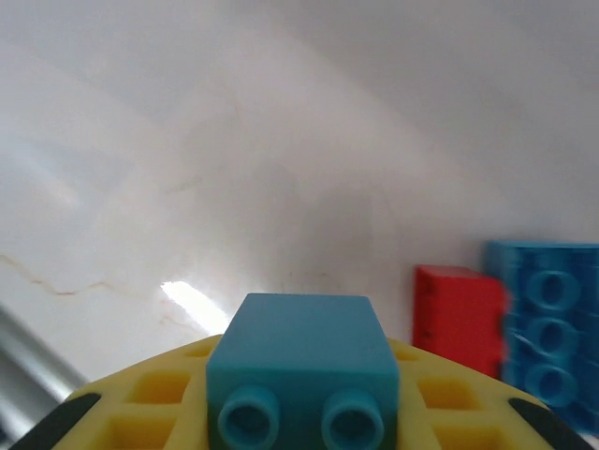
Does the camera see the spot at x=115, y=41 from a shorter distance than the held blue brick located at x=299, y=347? No
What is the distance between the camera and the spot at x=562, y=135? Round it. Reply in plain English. I'd say 0.14 m.
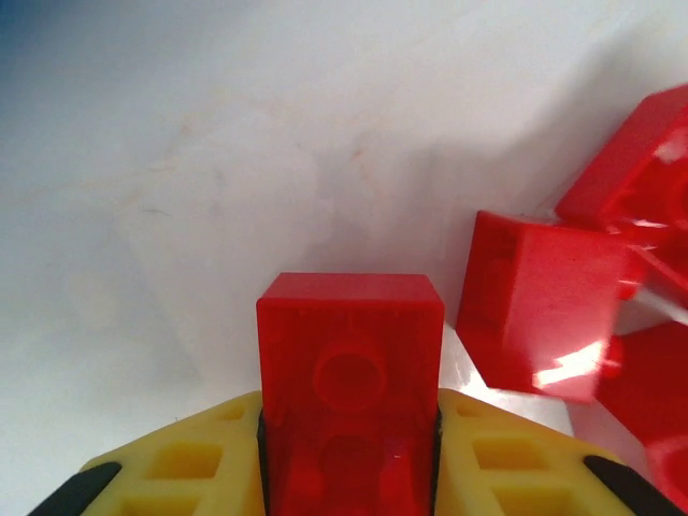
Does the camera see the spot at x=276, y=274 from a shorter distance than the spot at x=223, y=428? No
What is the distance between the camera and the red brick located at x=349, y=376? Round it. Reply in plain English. I'd say 0.07 m.
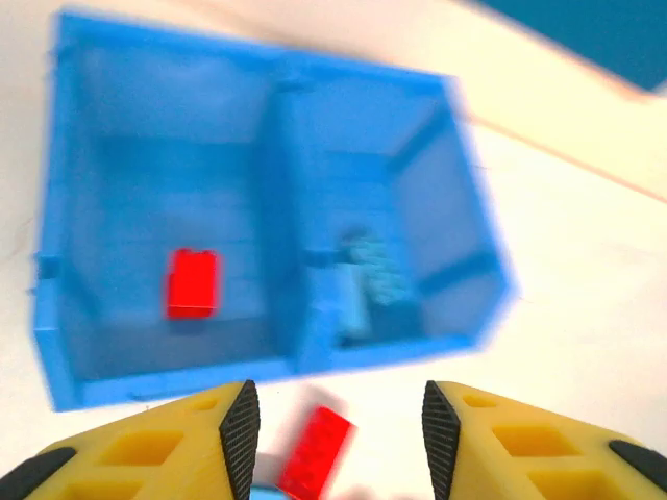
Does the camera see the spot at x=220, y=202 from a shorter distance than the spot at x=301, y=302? No
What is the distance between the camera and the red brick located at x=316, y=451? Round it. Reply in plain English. I'd say 0.30 m.
